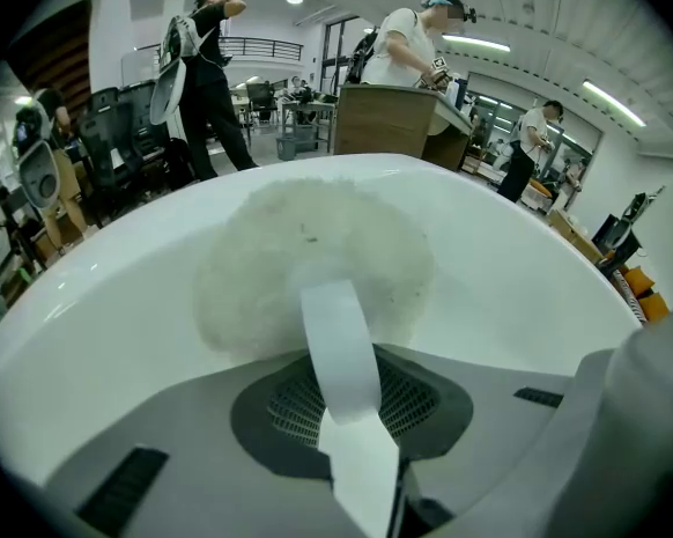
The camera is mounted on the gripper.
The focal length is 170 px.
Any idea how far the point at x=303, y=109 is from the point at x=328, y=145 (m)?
Approx. 0.801 m
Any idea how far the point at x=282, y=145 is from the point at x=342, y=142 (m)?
Approx. 1.739 m
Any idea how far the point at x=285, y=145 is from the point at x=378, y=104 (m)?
Approx. 1.874 m
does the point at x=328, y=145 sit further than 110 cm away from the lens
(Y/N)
Y
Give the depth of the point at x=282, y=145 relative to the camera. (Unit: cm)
Approx. 194.3 cm
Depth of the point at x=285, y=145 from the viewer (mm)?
Approx. 1931 mm
